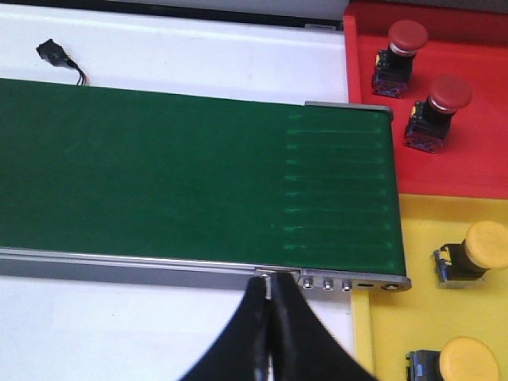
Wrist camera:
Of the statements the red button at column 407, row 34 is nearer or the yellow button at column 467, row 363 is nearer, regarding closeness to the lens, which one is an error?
the red button is nearer
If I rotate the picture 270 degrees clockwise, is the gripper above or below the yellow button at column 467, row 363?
below
